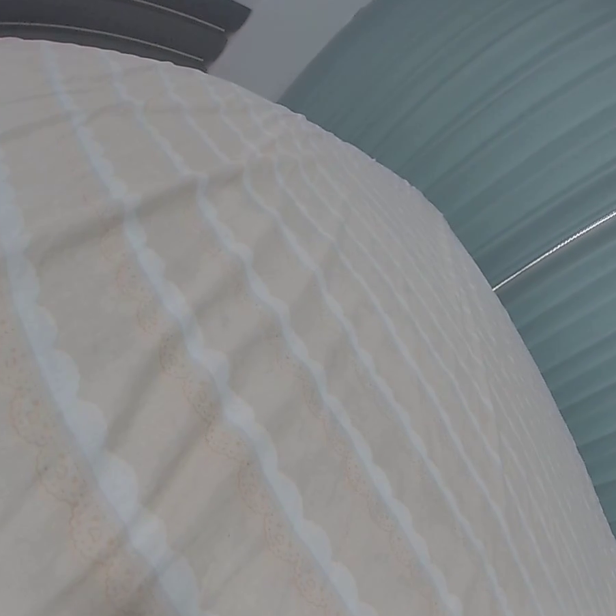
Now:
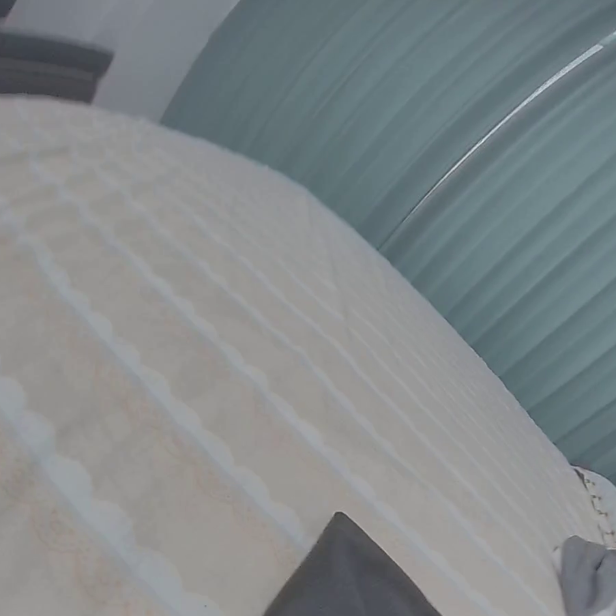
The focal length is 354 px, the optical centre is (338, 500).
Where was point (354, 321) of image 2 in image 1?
[506, 460]
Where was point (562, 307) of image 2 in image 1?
out of view
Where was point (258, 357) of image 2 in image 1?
[457, 577]
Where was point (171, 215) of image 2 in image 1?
[370, 323]
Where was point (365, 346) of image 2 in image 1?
[514, 499]
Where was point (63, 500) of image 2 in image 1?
out of view
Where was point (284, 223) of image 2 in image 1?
[444, 295]
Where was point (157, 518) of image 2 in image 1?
out of view
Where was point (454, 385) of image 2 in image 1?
[560, 508]
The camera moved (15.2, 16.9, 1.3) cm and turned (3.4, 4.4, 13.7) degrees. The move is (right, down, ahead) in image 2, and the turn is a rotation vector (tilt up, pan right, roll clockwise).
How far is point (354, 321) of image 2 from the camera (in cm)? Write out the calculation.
Match in image 1: (506, 460)
Lens distortion: too large to triangulate
Depth by eye ≈ 45.1 cm
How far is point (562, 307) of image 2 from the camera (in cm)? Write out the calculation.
Match in image 1: out of view, so can't triangulate
Depth by eye ≈ 121.3 cm
